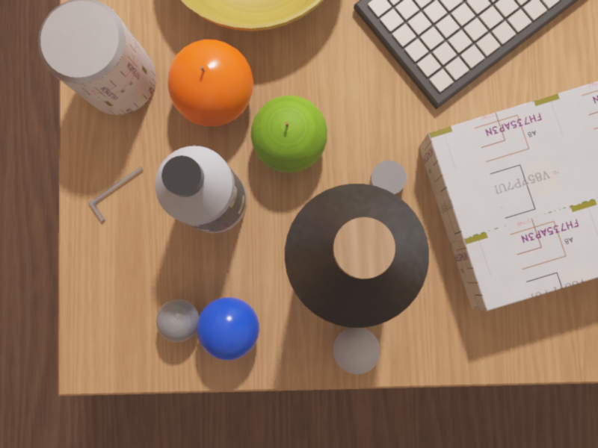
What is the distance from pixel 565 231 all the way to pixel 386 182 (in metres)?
0.162

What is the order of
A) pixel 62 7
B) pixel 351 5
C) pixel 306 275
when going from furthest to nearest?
pixel 351 5 > pixel 62 7 > pixel 306 275

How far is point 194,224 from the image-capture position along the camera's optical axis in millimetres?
544

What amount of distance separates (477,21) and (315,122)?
0.631 feet

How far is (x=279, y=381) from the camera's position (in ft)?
2.041

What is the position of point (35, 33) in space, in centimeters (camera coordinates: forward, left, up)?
(135.3, 54.4, 39.4)

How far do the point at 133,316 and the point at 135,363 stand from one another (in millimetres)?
44

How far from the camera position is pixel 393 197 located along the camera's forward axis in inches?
15.55

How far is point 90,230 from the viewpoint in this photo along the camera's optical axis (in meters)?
0.642

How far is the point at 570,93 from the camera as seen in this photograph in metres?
0.577

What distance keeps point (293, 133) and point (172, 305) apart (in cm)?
19.1

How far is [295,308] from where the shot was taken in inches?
24.72

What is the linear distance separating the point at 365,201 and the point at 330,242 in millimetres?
39

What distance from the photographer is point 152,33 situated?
25.92 inches

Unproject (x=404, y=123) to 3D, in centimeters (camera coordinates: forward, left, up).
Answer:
(64.0, -10.2, 9.8)

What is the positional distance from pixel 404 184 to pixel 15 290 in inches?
38.33

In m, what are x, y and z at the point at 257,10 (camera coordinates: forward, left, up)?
(0.647, 0.041, 0.211)

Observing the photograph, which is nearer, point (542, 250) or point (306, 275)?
point (306, 275)

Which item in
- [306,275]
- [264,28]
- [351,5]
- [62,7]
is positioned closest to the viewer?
[306,275]

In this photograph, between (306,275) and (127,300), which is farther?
(127,300)

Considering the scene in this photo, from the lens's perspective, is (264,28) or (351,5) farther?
(351,5)

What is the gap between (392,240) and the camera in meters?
0.320

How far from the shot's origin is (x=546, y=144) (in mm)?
574
